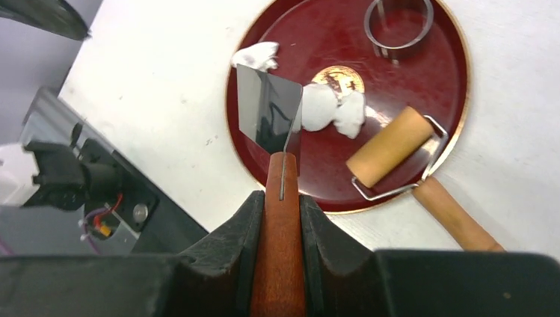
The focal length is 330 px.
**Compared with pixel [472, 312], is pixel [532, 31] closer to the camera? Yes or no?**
no

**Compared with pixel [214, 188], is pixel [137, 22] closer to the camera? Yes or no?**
no

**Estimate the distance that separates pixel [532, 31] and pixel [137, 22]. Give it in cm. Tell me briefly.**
Best guess: 58.4 centimeters.

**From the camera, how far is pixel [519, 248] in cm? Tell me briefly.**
Roughly 32.2 centimeters.

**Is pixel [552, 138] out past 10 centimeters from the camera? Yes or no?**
yes

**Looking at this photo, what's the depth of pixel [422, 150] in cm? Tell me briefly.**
Approximately 35.2 centimeters.

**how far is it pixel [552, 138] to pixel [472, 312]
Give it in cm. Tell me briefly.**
That's roughly 38.9 centimeters.

